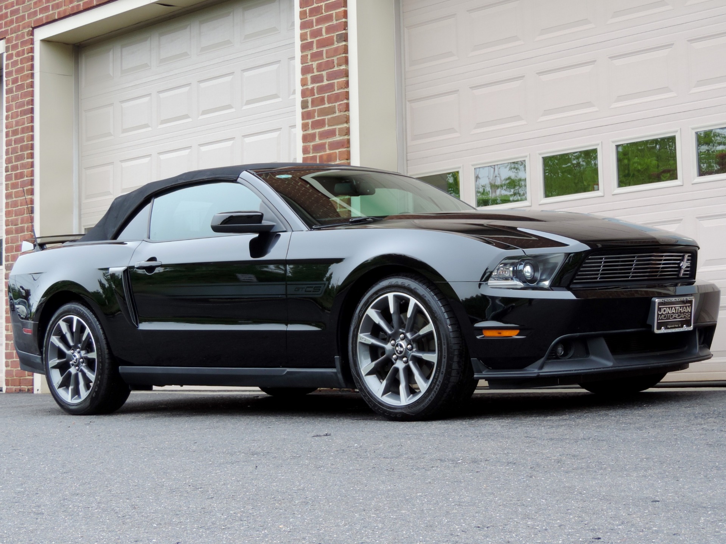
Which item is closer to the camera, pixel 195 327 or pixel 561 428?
pixel 561 428

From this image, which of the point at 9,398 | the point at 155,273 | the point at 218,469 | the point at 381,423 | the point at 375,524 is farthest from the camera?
the point at 9,398

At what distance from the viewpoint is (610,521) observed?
264 cm

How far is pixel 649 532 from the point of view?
8.29 feet

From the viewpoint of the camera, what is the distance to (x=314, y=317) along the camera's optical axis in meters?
5.07

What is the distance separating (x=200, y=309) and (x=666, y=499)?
3.29 m

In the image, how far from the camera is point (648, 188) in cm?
723

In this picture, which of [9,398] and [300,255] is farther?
[9,398]

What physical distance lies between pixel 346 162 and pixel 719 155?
10.3 ft

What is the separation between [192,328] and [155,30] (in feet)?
21.5

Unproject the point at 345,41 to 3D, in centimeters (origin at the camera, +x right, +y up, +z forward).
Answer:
(-15, 204, 877)

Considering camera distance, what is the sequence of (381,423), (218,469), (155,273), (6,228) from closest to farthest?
(218,469), (381,423), (155,273), (6,228)

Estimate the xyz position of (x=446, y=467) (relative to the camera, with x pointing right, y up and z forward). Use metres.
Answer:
(0.30, -0.69, 3.51)

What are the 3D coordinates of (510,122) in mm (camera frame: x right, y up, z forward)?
(1210, 1232, 8141)

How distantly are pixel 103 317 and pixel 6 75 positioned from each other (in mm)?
7482

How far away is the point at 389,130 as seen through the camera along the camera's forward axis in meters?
8.78

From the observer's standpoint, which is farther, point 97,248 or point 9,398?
point 9,398

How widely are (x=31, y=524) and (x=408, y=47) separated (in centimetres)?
671

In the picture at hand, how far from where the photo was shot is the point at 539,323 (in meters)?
4.42

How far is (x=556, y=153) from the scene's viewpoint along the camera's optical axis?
25.6ft

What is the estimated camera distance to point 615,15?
24.7ft

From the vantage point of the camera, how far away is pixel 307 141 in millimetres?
8953

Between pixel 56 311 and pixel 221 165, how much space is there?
4236 mm
